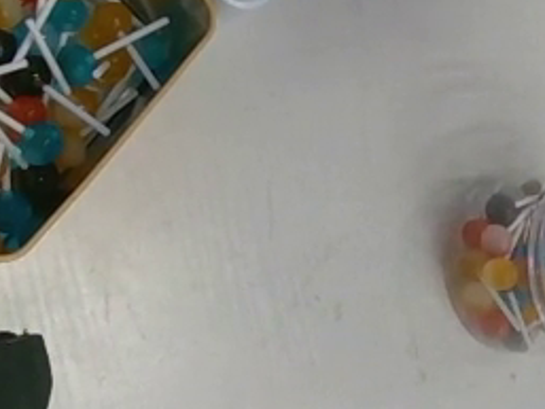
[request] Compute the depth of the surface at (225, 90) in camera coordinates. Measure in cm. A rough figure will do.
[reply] It's about 36 cm away.
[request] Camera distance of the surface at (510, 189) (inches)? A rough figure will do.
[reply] 17 in or so.
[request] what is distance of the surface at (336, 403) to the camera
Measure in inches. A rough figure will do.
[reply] Estimated at 15 in.
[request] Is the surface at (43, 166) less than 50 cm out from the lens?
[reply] yes
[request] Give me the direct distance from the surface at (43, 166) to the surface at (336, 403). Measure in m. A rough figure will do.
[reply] Best guess: 0.15 m.
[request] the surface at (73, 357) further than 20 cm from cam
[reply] yes
